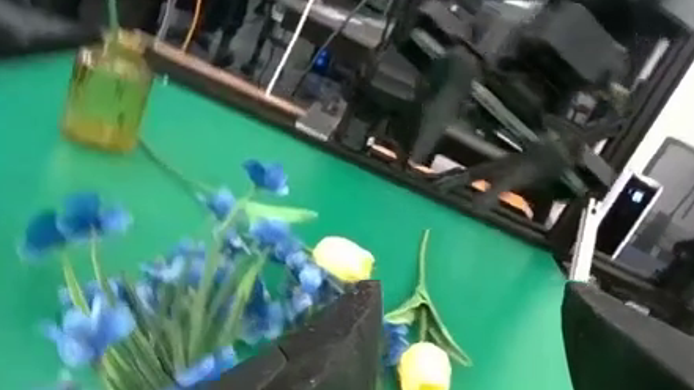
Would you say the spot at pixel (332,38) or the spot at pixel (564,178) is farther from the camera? spot at pixel (332,38)
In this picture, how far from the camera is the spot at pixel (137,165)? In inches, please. 20.4
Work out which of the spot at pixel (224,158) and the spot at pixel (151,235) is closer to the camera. spot at pixel (151,235)
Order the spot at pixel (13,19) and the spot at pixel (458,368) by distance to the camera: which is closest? spot at pixel (458,368)
